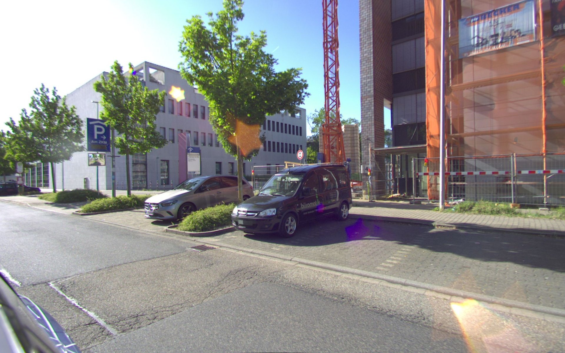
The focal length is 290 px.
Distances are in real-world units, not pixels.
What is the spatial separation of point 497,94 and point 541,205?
4608 mm

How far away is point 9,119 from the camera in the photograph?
856 inches

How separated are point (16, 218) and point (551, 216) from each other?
1941 cm

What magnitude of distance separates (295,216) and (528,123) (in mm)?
10860

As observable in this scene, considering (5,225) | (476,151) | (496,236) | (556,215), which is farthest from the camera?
(476,151)

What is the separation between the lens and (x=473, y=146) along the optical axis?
505 inches

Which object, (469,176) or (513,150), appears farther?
(469,176)

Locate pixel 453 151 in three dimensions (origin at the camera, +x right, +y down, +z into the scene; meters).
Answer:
(9.73, -1.31, 16.25)

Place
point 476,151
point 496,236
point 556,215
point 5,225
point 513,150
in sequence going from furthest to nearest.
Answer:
point 476,151
point 513,150
point 5,225
point 556,215
point 496,236

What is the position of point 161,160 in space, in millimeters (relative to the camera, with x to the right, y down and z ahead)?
(-17937, -2229, 45105)

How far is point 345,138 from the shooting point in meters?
22.6

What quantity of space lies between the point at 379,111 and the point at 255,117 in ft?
31.1

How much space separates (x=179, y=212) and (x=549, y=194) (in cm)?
1379

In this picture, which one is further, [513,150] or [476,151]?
[476,151]

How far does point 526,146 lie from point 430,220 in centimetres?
680

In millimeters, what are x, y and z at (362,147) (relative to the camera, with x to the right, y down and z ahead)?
(4631, -1483, 16015)

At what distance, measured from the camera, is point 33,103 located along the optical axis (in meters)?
22.8

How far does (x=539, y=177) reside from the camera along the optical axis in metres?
11.5

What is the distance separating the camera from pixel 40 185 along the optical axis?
60.9 m

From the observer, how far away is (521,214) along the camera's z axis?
8817 mm

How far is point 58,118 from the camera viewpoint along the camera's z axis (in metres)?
23.2

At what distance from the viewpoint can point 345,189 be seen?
30.6 feet

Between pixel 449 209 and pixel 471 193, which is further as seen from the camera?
pixel 471 193
